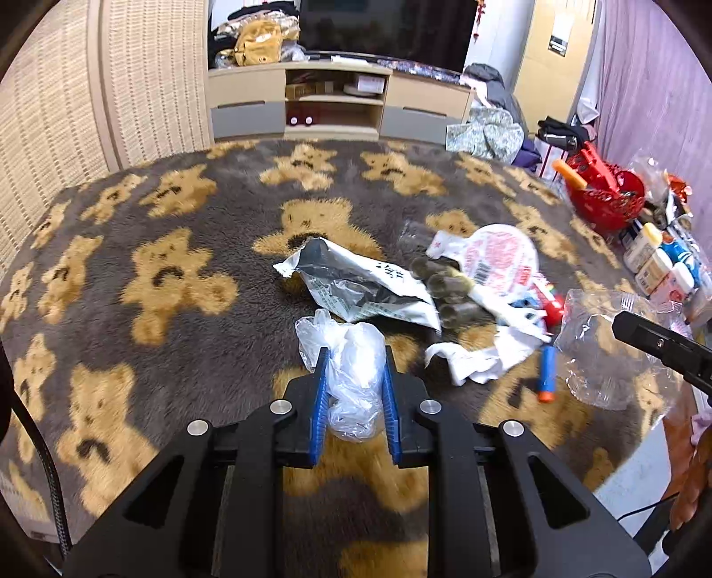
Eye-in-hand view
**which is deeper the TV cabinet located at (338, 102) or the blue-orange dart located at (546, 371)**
the TV cabinet

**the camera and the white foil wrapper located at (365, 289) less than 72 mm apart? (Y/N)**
N

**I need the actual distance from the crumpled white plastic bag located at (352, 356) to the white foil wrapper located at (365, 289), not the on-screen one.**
75 mm

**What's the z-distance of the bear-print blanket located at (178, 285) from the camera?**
193 mm

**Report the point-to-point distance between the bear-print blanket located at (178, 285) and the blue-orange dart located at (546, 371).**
303 mm

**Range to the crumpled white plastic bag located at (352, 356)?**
105 mm

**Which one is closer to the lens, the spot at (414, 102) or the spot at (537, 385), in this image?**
the spot at (537, 385)

